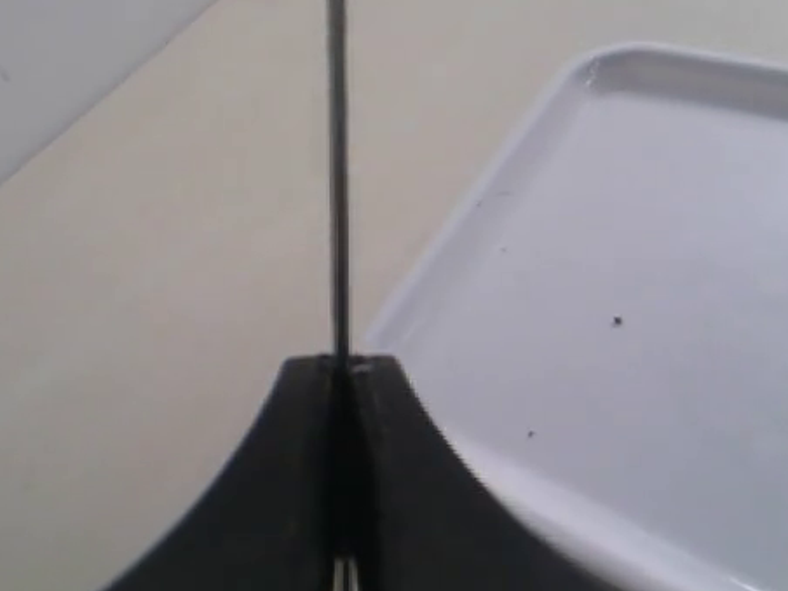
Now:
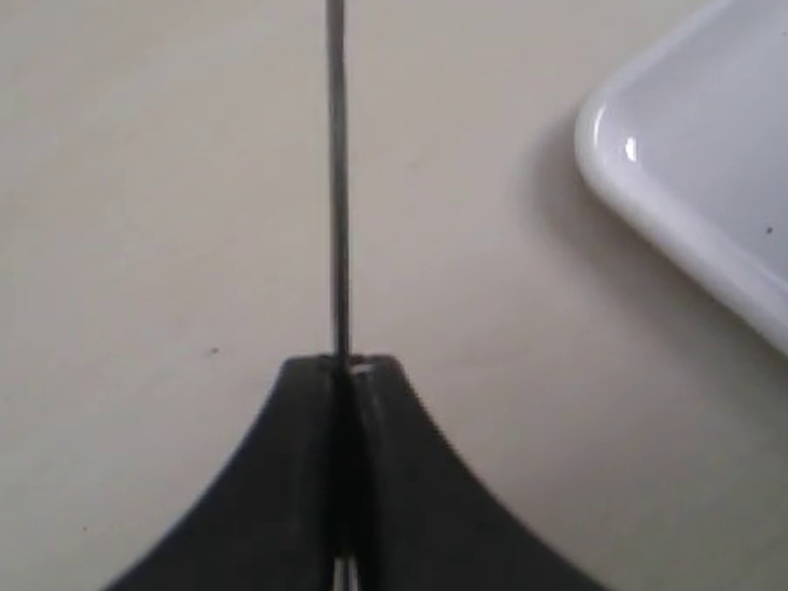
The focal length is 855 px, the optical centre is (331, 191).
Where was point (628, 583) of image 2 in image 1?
out of view
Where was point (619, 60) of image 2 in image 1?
[376, 311]
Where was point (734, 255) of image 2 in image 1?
[509, 470]
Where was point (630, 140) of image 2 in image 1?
hidden
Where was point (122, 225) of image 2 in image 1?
out of view
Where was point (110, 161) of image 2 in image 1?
out of view
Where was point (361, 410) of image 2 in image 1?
on the gripper
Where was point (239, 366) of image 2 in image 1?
out of view
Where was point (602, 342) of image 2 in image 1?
out of view
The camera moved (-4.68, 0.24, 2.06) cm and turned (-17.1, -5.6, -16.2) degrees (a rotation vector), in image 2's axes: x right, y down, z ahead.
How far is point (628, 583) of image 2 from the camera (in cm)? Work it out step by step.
In image 1: out of view, so can't triangulate
Depth by eye ≈ 19.6 cm
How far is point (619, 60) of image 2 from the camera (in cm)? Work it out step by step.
In image 1: (376, 311)
Lens distortion: small
Without the rotation = (376, 311) rotated by (17.1, 5.6, 16.2) degrees = (461, 77)
Disparity in x = 461 − 619 = -158 px
Pixels from centre = 461 − 331 = 130 px
Depth = (focal length × move right − pixels from centre × move ahead) ÷ disparity = (855 × (-4.68) − 130 × 2.06) ÷ (-158) = (-4001.4 − 267.8) ÷ (-158) = -4269.2 ÷ (-158) = 27.0 cm
